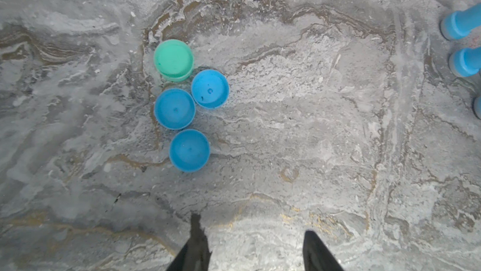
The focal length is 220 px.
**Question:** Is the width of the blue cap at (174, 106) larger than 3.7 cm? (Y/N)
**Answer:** N

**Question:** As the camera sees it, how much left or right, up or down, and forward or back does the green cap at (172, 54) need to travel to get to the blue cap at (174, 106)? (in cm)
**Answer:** 0.3 cm to the right / 3.4 cm down / 0.5 cm back

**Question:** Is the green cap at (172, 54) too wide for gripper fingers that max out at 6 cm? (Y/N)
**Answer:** N

